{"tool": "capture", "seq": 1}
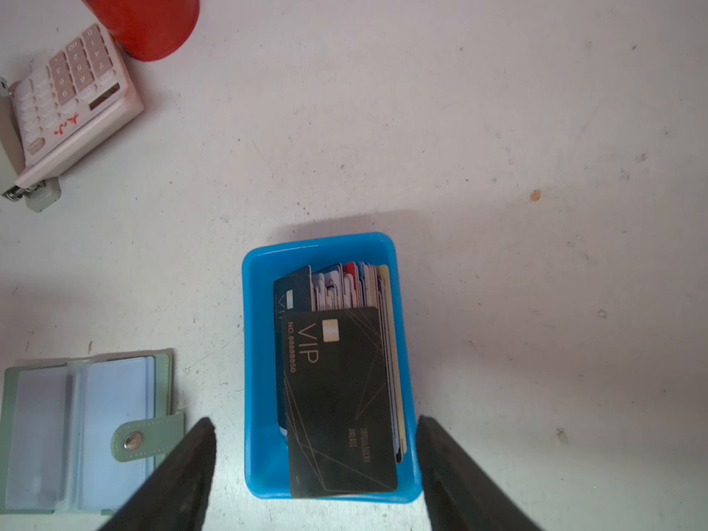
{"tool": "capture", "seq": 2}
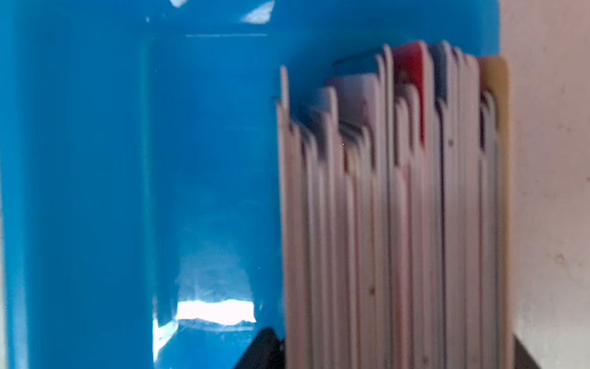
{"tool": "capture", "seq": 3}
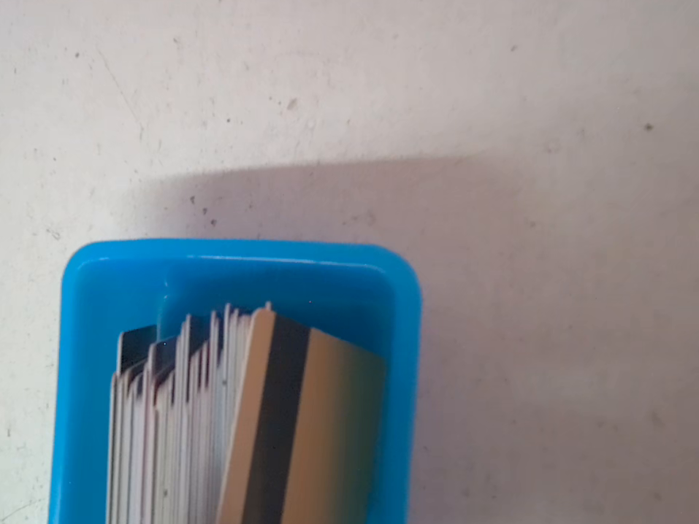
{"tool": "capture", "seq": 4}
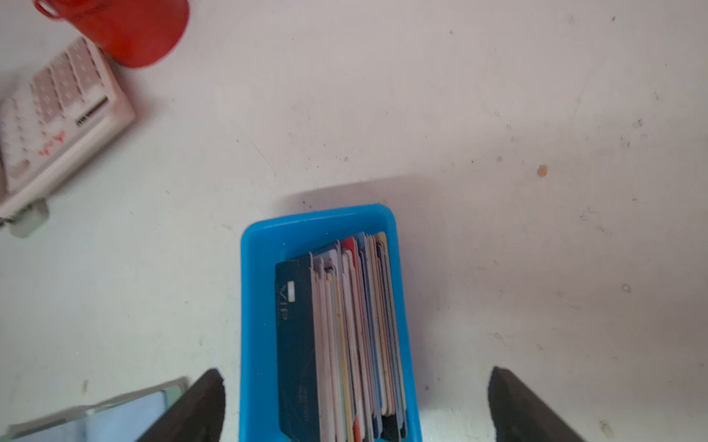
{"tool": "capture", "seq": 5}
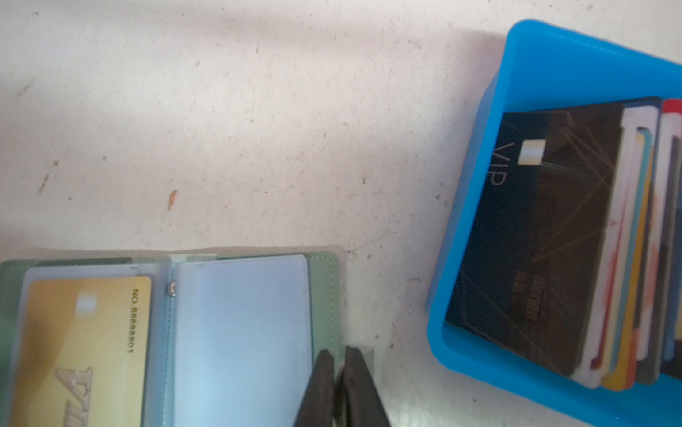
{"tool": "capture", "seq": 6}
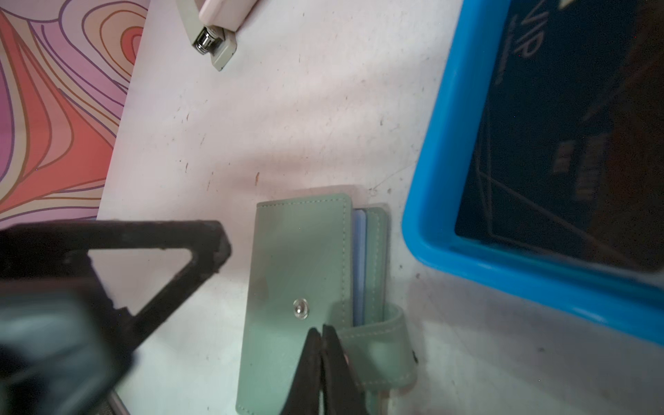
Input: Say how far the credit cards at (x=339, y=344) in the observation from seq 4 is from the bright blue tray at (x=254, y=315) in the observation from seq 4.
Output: About 5 cm.
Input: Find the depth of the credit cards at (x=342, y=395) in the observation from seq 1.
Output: Somewhere near 16 cm.
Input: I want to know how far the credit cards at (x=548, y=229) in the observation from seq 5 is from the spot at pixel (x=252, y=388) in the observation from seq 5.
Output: It comes to 13 cm.
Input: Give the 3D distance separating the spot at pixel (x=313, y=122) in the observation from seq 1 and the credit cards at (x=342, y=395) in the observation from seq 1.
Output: The distance is about 19 cm.
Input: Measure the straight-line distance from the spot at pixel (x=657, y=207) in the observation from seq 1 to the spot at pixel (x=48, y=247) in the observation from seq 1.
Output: 47 cm
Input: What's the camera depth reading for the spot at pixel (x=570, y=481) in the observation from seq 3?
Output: Approximately 14 cm.
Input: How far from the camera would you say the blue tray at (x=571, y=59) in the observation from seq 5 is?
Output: The depth is 12 cm.
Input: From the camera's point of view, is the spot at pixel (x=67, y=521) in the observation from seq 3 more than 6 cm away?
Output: Yes
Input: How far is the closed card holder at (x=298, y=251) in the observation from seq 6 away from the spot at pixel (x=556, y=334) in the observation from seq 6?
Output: Just about 10 cm.
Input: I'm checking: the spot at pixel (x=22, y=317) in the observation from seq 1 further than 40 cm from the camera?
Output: No
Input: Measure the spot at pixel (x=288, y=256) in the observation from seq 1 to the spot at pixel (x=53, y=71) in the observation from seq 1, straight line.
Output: About 31 cm apart.
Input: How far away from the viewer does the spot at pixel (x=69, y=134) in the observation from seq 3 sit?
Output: About 17 cm from the camera.
